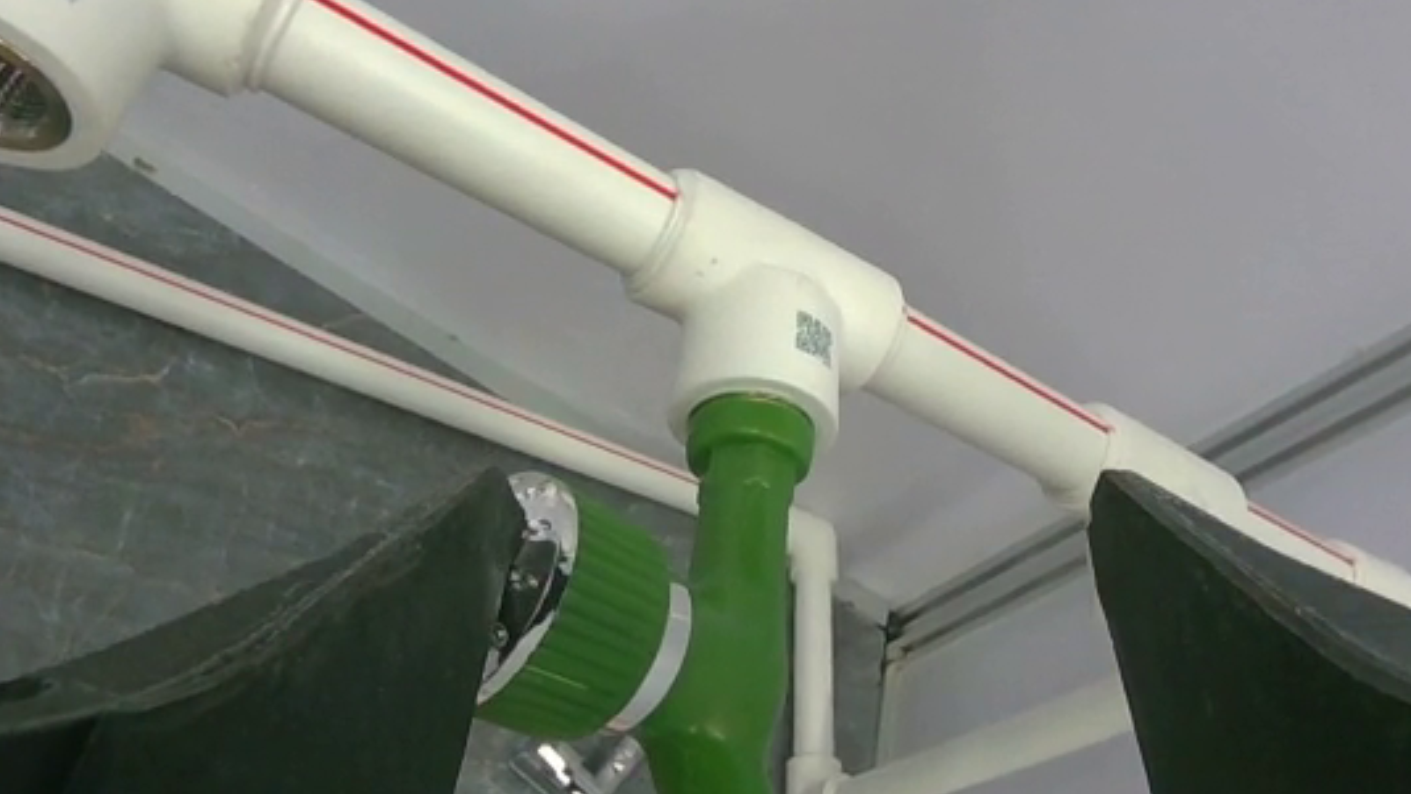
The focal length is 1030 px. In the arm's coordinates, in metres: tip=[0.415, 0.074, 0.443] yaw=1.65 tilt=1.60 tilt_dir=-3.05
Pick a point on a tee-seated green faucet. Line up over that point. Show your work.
Tee-seated green faucet: at (607, 644)
Where the gripper would land: (677, 593)
Offset right in the picture ~ -0.011 m
Offset up in the picture ~ -0.012 m
Picture right, in the arm's axes = (cos(yaw), sin(yaw)) = (cos(1.65), sin(1.65)) = (-0.079, 0.997)
Picture up, in the arm's axes = (-sin(yaw), cos(yaw)) = (-0.997, -0.079)
Move = offset right * picture right + offset up * picture up = -0.011 * (-0.079, 0.997) + (-0.012) * (-0.997, -0.079) = (0.013, -0.010) m
New position = tip + move = (0.415, 0.074) + (0.013, -0.010) = (0.428, 0.064) m
Distance to move = sqrt(0.013**2 + (-0.010)**2) = 0.016 m
Lined up already (within 0.02 m)? 0.016 < 0.02, so yes
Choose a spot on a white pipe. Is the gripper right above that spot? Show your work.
White pipe: at (1093, 713)
Where the gripper would land: (677, 593)
Offset right in the picture ~ 0.300 m
Offset up in the picture ~ 0.106 m, after correcting for the viewing angle (in raw pixels, the point is below the landing spot)
Picture right, in the arm's axes = (cos(yaw), sin(yaw)) = (cos(1.65), sin(1.65)) = (-0.079, 0.997)
Picture up, in the arm's axes = (-sin(yaw), cos(yaw)) = (-0.997, -0.079)
Move = offset right * picture right + offset up * picture up = 0.300 * (-0.079, 0.997) + 0.106 * (-0.997, -0.079) = (-0.129, 0.291) m
New position = tip + move = (0.415, 0.074) + (-0.129, 0.291) = (0.286, 0.365) m
Distance to move = sqrt((-0.129)**2 + 0.291**2) = 0.318 m
Lined up (within 0.02 m)? 0.318 >= 0.02, so no
